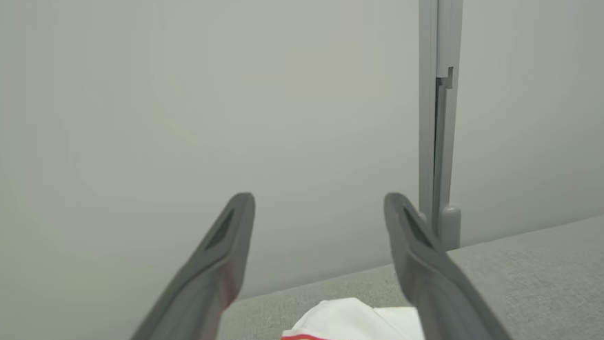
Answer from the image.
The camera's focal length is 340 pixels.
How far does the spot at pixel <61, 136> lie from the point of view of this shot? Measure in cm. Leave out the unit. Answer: 50.4
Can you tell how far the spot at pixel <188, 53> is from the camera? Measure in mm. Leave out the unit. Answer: 477
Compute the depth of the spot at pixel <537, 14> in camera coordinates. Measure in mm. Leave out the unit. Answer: 491
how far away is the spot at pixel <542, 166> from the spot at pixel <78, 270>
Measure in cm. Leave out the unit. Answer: 85.3
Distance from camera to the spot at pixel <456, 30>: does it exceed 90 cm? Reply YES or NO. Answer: NO
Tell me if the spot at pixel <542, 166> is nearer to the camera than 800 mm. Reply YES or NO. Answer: YES
